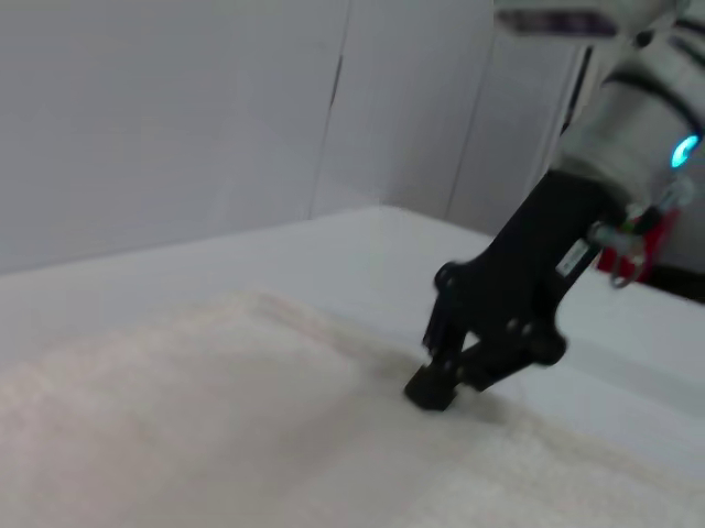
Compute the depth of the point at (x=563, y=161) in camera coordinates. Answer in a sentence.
The estimated depth of the point at (x=563, y=161) from the camera is 36.1 cm.
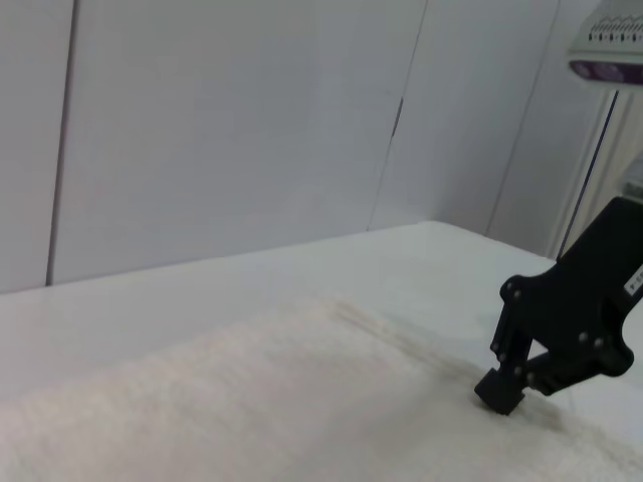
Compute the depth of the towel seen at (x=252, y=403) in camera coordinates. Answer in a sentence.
The estimated depth of the towel seen at (x=252, y=403) from the camera is 34.5 cm.
